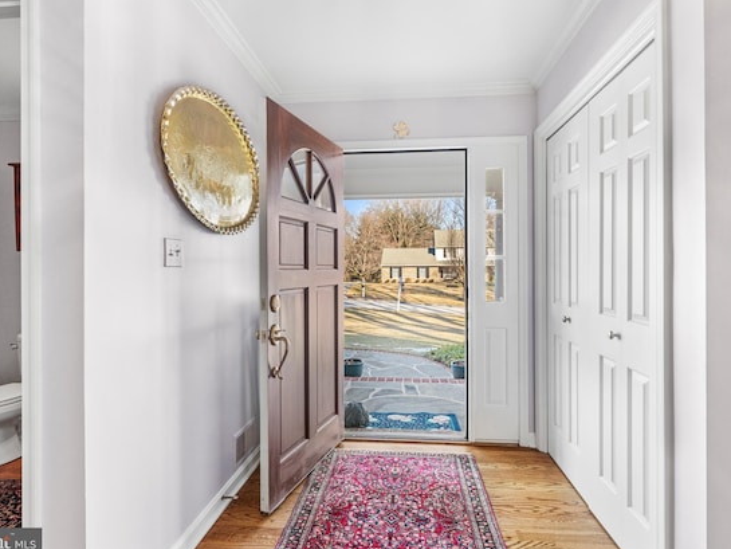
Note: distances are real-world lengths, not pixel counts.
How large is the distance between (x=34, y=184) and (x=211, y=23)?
1.29m

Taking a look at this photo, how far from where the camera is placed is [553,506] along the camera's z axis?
2.09 metres

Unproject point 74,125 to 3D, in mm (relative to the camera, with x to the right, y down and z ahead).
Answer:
(-865, -444, 1261)

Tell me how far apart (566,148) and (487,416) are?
1822 millimetres

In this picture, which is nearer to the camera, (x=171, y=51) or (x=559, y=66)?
(x=171, y=51)

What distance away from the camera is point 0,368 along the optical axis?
131 inches

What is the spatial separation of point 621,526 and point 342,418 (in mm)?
1692

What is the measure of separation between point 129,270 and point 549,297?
2.36m

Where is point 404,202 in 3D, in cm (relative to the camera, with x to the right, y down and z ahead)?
(57, -105, 596)

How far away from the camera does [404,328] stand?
6.16m

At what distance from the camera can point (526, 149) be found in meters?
2.80

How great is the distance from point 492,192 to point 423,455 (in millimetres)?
1830

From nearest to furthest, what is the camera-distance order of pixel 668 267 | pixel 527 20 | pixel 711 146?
pixel 711 146
pixel 668 267
pixel 527 20

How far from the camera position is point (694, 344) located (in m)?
1.24

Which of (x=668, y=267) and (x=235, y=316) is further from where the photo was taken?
(x=235, y=316)

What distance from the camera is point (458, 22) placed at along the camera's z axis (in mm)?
2091

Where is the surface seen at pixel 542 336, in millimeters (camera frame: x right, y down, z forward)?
(1182, 410, 2730)

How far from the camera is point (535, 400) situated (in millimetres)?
2804

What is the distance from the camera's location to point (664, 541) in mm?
1394

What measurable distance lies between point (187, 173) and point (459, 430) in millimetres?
2643

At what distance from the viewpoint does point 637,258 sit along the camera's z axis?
1.60m

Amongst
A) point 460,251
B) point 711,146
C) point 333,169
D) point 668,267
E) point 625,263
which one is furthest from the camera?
point 460,251

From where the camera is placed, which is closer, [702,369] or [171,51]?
[702,369]
